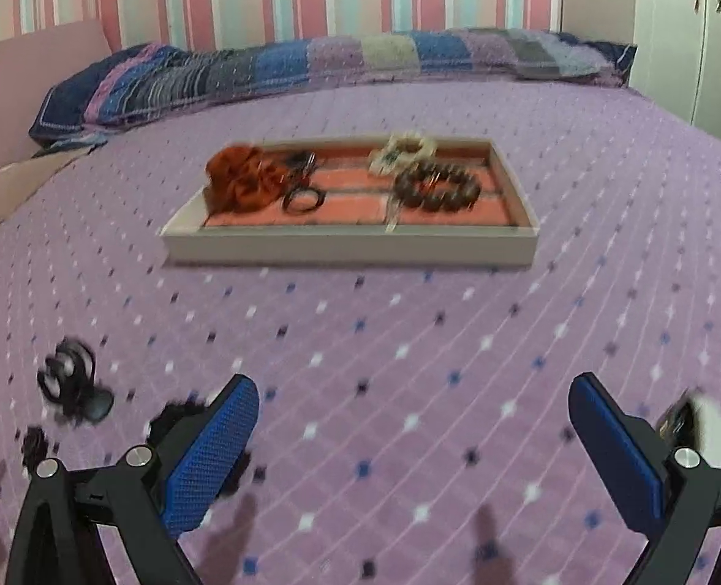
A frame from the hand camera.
the point at [543, 556] distance to camera	123 millimetres
the point at [316, 279] camera depth	297 millimetres
the point at [442, 254] depth estimate	287 millimetres
lens-to-point at [650, 137] distance	547 millimetres
measured depth of the point at [111, 428]	197 millimetres
